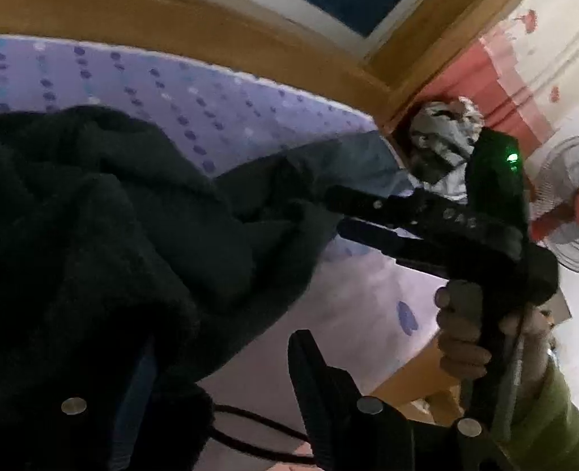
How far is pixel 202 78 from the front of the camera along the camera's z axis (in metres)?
0.378

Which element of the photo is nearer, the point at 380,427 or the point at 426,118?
the point at 380,427

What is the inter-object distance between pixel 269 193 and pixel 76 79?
20.4cm

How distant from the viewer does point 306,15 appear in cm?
53.5

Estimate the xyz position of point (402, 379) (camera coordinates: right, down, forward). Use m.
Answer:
(0.439, 0.519, 1.179)

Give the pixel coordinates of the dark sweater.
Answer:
(9, 276)

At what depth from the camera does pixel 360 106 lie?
68.8 centimetres

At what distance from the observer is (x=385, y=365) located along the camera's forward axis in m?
0.296

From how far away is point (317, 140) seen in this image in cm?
47.7

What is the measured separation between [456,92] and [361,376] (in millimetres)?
802

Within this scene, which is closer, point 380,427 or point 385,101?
point 380,427

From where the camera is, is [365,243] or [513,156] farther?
[365,243]

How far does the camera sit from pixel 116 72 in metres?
0.287

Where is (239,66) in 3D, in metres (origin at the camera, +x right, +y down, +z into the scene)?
(-0.060, -0.231, 0.437)

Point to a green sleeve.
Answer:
(576, 446)

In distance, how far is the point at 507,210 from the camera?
20.8 cm

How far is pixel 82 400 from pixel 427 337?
38.4 cm

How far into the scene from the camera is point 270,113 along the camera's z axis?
1.415 ft

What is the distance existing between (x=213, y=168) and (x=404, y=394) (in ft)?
4.086
